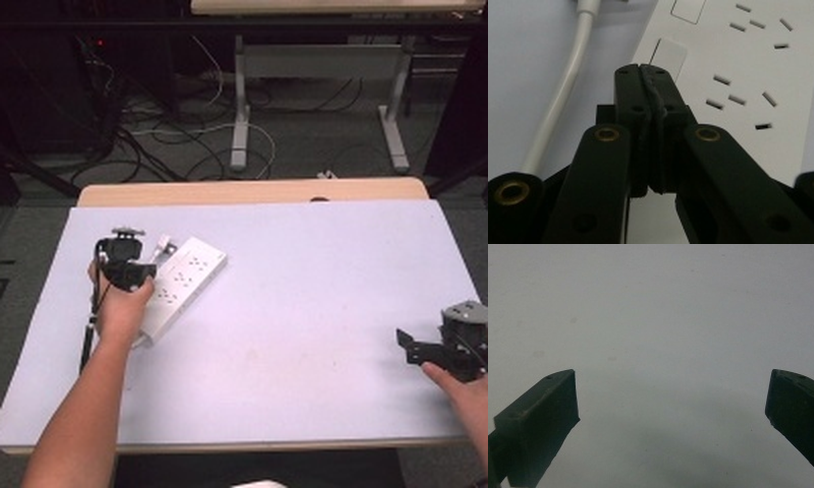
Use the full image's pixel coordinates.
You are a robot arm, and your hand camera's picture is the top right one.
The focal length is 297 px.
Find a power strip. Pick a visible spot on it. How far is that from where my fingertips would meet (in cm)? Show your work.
Where the fingertips would meet: at (645, 92), depth ≈ 11.2 cm
Power strip: at (753, 60), depth ≈ 14.1 cm
Forward = object depth - fingertip depth = 14.1 - 11.2 = 2.9 cm
Right of the fingertips ≈ 5.4 cm
Down from the fingertips ≈ -1.5 cm
Straight-line distance = sqrt(forward^2 + right^2 + down^2) = sqrt(2.9^2 + 5.4^2 + (-1.5)^2) = 6.3 cm
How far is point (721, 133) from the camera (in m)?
0.076
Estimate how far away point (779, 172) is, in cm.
12.3
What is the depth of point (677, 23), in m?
0.144
